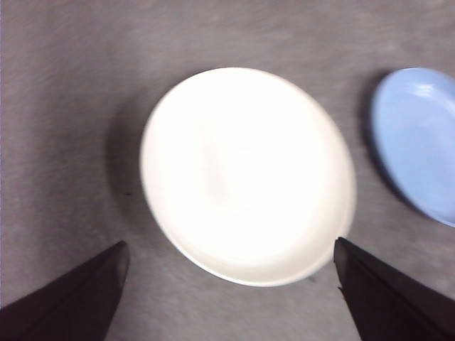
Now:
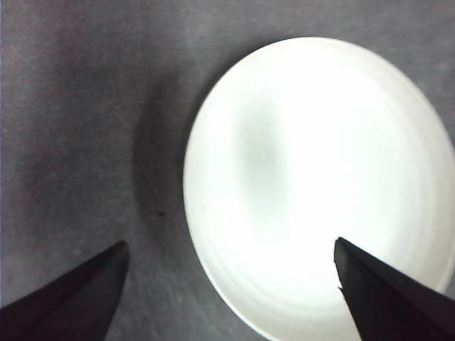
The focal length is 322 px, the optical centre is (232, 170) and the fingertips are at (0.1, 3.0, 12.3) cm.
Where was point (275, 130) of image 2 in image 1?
[211, 133]
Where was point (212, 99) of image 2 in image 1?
[160, 111]
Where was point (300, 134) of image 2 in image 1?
[230, 135]
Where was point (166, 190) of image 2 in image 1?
[131, 176]
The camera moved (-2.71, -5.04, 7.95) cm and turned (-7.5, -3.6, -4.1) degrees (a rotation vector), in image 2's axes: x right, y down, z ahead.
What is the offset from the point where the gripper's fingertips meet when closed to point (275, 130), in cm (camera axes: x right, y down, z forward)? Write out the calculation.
Match in image 1: (211, 133)
Lens distortion: small
With the camera's turn undone = (211, 133) rotated by (7.5, 3.6, 4.1) degrees = (235, 89)
Shift in y = 89 - 130 = -41 px
Pixels from centre = 89 - 170 = -81 px
Depth = (focal length * move down - pixels from centre * move ahead) / shift = (322 * (-5.04) - (-81) * 7.95) / (-41) = (-1622.88 - (-643.95)) / (-41) = -978.93 / (-41) = 23.9 cm
Right of the camera = (x - centre x) * depth / focal length = (275 - 232) * 23.9 / 322 = 3.2 cm
Down from the camera = (y - centre y) * depth / focal length = (130 - 170) * 23.9 / 322 = -3.0 cm
Offset = (right, down, depth) - fingertips = (3.2, -3.0, 23.9) - (0.1, 3.0, 12.3) = (3.1, -6.0, 11.6) cm
Would the fingertips close on that exact spot? no
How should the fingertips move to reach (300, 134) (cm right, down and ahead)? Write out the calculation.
Match in image 1: (230, 135)
Lens distortion: small
With the camera's turn undone = (230, 135) rotated by (7.5, 3.6, 4.1) degrees = (255, 92)
Shift in x = 255 - 300 = -45 px
Pixels from centre = 255 - 232 = 23 px
Depth = (focal length * move right - pixels from centre * move ahead) / shift = (322 * (-2.71) - 23 * 7.95) / (-45) = (-872.62 - 182.85) / (-45) = -1055.47 / (-45) = 23.5 cm
Right of the camera = (x - centre x) * depth / focal length = (300 - 232) * 23.5 / 322 = 5.0 cm
Down from the camera = (y - centre y) * depth / focal length = (134 - 170) * 23.5 / 322 = -2.6 cm
Offset = (right, down, depth) - fingertips = (5.0, -2.6, 23.5) - (0.1, 3.0, 12.3) = (4.9, -5.6, 11.2) cm
Would the fingertips close on that exact spot? no
